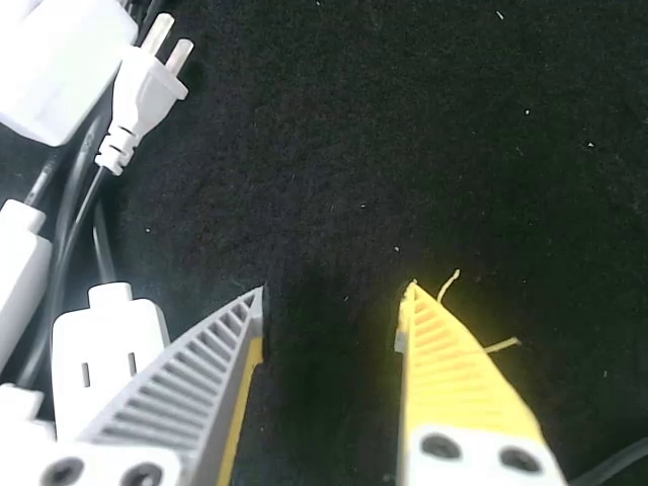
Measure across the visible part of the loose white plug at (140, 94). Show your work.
Real span ~ 1.9 cm
Edges: (114, 88), (175, 102)
Span in the image = sqrt((175 - 114)**2 + (102 - 88)**2) = 63 px
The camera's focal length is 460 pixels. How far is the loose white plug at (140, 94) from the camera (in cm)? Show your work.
Depth = focal length * real span / span in the image = 460 * 1.9 / 63 = 13.9 cm
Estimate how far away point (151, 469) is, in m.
0.07
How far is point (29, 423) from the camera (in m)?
0.13
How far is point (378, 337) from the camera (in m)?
0.15
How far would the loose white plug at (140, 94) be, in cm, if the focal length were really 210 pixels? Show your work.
Depth = focal length * real span / span in the image = 210 * 1.9 / 63 = 6.3 cm
